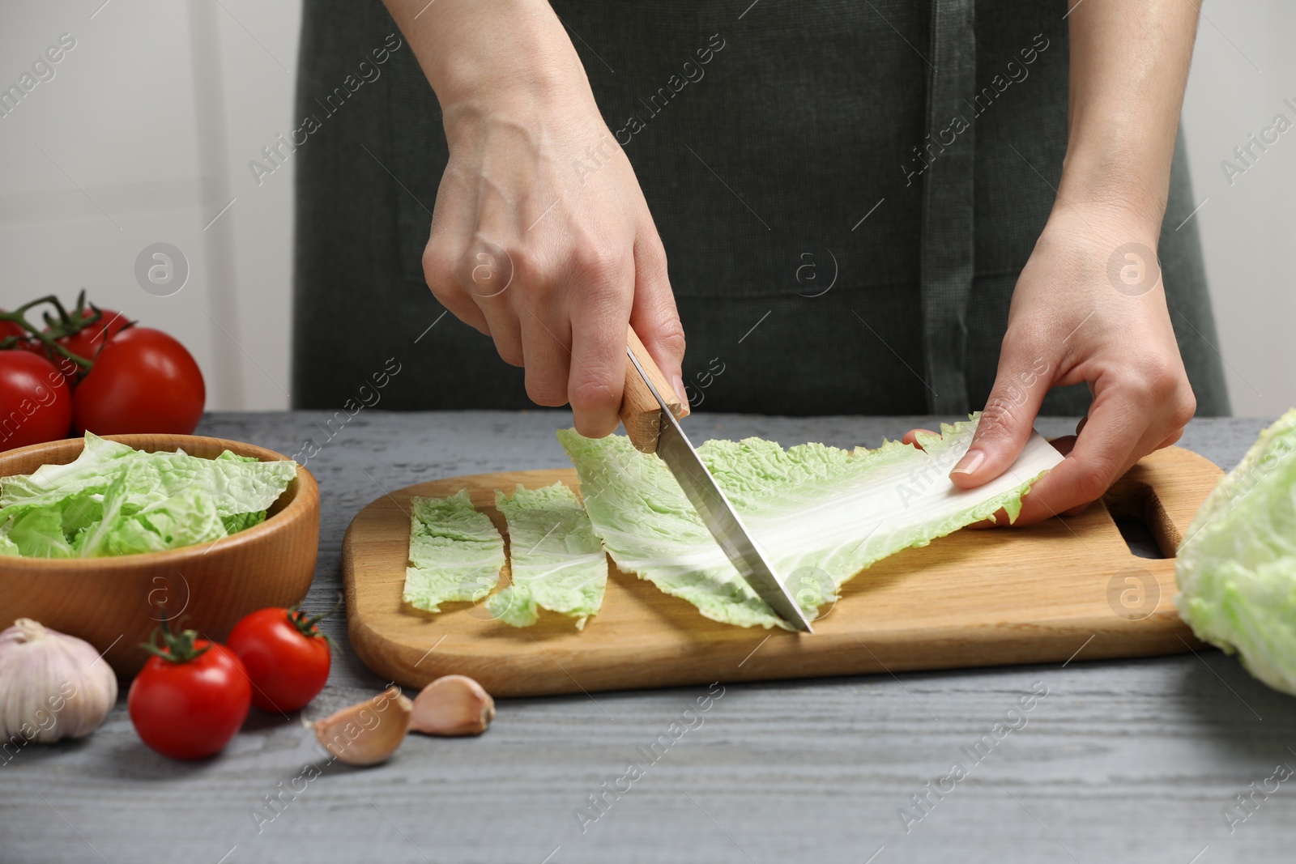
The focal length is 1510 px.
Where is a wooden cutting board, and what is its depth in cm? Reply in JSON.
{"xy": [861, 628], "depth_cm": 57.5}
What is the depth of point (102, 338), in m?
0.84
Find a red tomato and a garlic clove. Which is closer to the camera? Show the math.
Red tomato: at (140, 386), depth ≈ 81.4 cm
Garlic clove: at (367, 728), depth ≈ 52.5 cm
Depths: 52.5 < 81.4
Answer: garlic clove
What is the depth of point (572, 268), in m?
0.61
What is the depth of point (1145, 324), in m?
0.68
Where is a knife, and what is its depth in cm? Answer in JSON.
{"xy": [695, 475], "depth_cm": 61.7}
